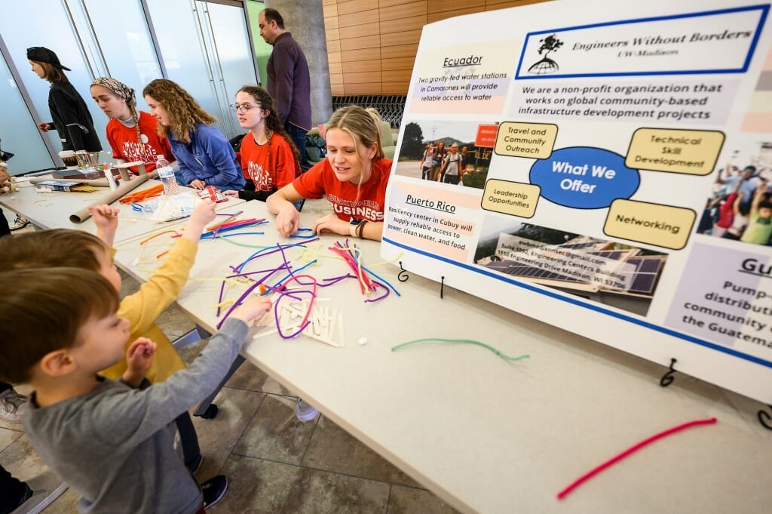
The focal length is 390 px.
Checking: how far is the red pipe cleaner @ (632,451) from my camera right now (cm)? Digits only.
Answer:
60.4
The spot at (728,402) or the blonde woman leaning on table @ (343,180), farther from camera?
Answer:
blonde woman leaning on table @ (343,180)
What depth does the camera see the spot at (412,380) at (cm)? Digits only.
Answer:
72.8
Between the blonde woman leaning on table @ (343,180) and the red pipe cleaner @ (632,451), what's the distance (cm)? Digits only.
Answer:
115.8
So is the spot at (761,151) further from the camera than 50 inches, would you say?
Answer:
No
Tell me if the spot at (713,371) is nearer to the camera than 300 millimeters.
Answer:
No
